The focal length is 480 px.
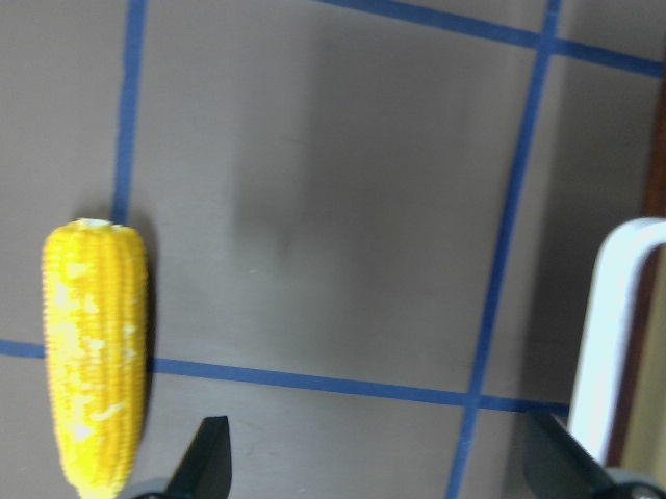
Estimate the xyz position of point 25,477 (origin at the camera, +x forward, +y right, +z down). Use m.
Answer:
(0.316, -0.205, 0.149)

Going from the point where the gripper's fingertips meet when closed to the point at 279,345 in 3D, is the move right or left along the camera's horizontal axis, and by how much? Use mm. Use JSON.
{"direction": "left", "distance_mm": 49}

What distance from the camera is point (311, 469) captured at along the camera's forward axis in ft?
1.100

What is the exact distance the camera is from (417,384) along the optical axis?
1.092 feet

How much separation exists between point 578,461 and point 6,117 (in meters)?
0.319

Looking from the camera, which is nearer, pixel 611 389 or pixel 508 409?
pixel 611 389

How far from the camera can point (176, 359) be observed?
312 mm

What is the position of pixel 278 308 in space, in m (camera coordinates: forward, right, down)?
(0.312, -0.037, 0.037)

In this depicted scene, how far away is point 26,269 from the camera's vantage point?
292 millimetres

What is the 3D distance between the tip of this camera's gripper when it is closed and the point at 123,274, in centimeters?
16.5

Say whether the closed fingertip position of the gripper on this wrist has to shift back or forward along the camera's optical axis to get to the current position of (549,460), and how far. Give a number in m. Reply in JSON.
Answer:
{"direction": "back", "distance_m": 0.033}

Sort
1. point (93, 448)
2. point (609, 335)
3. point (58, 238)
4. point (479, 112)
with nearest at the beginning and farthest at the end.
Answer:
point (609, 335), point (58, 238), point (93, 448), point (479, 112)

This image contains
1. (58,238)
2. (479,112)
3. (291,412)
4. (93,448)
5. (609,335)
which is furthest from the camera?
(291,412)

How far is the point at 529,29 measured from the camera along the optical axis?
0.299m

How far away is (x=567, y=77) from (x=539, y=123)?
0.033m

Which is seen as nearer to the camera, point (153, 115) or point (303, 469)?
point (153, 115)

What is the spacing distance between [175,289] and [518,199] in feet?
0.752

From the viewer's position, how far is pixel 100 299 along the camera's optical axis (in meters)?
0.252

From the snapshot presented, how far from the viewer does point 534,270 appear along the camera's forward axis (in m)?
0.328

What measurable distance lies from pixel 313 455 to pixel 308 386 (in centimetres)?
5.2

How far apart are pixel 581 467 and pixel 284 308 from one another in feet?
0.722

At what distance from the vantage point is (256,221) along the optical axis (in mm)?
301

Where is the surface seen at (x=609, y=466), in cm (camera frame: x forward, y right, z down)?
(21.3, 12.1, 9.5)

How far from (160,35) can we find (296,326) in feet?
0.631

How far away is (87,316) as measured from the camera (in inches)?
9.91

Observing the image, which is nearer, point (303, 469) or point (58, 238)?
point (58, 238)

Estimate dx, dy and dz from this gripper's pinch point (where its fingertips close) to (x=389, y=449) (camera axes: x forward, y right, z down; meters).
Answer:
(0.179, 0.025, 0.082)
